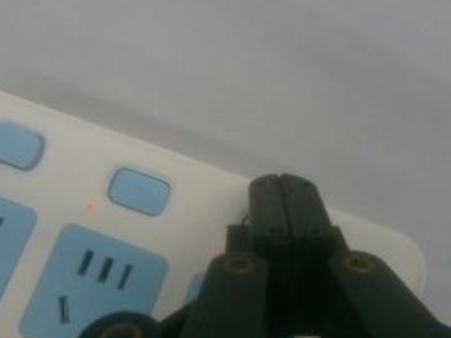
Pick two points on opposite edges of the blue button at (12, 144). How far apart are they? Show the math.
True size ≈ 1.2 cm
Edge pixels: (5, 163), (19, 127)
Size in the image = √((19 − 5)² + (163 − 127)²) = 39 px
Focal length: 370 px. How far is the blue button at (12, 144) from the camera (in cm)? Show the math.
Distance from the camera = focal length × true size / size in the image = 370 × 1.2 / 39 = 11.4 cm
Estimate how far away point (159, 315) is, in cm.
10.7
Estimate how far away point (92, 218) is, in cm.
11.1
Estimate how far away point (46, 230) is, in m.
0.110
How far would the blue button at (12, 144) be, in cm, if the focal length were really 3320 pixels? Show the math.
Distance from the camera = focal length × true size / size in the image = 3320 × 1.2 / 39 = 102.2 cm
